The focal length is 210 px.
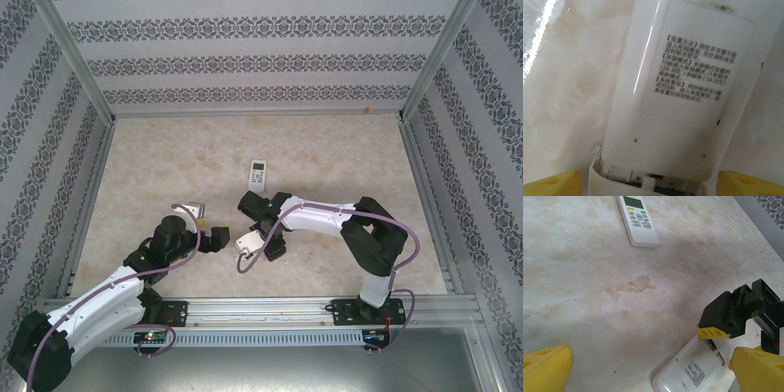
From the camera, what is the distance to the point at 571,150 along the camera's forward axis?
9.9 centimetres

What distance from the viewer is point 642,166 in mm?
85

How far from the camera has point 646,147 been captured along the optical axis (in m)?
0.082

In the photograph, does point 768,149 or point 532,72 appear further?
point 768,149

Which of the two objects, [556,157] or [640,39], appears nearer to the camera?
[640,39]

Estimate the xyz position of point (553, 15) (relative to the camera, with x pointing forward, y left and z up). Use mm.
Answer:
(80, 39, 32)

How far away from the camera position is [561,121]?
0.094 m

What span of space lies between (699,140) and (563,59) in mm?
65

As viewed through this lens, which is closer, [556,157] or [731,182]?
[731,182]

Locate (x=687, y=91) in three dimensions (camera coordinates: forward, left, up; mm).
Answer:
(77, -12, 2)

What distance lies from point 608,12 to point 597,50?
1.5 centimetres

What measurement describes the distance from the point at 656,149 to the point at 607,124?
2.8cm

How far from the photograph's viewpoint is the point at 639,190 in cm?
8.8

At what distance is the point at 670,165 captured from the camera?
86mm

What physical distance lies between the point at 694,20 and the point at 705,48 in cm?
1.0

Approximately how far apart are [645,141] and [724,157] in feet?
0.168

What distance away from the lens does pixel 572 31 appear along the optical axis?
83 millimetres

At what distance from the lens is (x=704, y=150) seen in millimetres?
85

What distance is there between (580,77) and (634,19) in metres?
0.035

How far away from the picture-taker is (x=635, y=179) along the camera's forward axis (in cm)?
8.8

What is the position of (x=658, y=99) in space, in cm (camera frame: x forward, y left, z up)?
(7.7, -0.2, 0.0)
